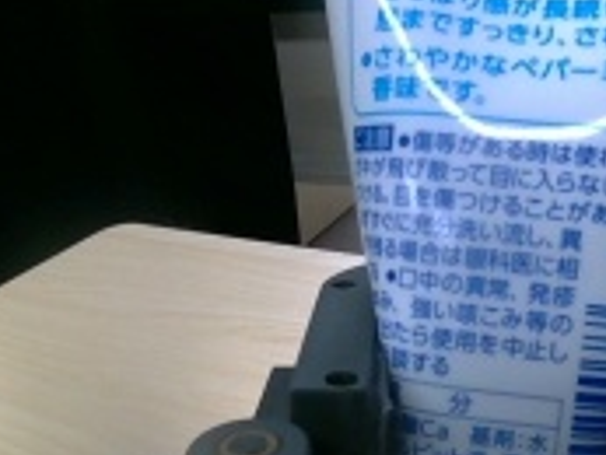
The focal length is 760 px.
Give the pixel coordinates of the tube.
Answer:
(520, 127)

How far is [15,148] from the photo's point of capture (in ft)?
3.675

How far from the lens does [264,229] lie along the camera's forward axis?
1.541 metres

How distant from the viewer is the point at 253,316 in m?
0.507

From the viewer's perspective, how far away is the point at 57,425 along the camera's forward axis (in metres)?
0.439

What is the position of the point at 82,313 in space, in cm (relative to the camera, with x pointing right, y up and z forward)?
(-15.2, -6.1, 55.9)

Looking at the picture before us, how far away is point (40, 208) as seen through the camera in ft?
3.794

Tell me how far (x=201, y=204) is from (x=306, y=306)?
2.993 feet

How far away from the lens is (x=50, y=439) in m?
0.426

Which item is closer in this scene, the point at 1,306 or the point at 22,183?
the point at 1,306

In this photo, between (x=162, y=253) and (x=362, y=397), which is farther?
(x=162, y=253)

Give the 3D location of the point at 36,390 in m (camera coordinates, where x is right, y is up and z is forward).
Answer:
(-0.157, -0.098, 0.477)

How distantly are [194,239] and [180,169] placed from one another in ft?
2.373

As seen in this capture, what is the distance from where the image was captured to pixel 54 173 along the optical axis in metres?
1.168

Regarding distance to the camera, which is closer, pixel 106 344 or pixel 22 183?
pixel 106 344

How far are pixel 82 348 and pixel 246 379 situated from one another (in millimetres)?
132

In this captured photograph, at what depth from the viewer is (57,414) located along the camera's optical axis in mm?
448

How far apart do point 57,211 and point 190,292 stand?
683 mm
